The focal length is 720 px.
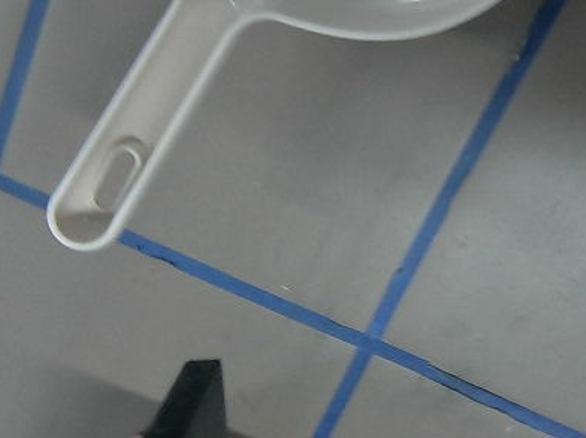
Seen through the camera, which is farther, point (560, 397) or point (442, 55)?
point (560, 397)

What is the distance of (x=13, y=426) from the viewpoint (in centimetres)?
47.9

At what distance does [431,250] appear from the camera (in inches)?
15.33

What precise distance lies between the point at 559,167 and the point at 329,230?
128 mm

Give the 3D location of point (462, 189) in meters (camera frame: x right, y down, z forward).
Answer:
(0.090, -0.016, 0.374)

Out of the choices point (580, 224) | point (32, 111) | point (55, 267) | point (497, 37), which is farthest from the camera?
point (55, 267)

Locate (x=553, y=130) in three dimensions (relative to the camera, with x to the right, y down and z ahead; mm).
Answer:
(133, -45, 355)

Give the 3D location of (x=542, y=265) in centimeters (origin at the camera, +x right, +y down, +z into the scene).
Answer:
(13.6, 2.6, 38.1)

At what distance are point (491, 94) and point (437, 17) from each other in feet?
0.229

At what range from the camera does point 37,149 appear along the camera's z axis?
1.346 ft

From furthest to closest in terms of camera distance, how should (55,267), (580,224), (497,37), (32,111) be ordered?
(55,267), (32,111), (580,224), (497,37)

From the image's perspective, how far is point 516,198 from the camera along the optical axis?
0.371 meters

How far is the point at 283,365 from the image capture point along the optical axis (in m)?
0.431

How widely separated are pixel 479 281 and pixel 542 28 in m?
0.140

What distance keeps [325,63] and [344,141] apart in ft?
0.137

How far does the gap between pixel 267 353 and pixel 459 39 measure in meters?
0.211

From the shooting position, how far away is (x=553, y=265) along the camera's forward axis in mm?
380

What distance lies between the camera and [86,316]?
44.2cm

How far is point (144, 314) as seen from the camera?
435mm

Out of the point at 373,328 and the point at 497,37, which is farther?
the point at 373,328

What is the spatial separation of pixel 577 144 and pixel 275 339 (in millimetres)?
202

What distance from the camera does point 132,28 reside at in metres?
0.377

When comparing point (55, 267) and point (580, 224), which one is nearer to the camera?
point (580, 224)
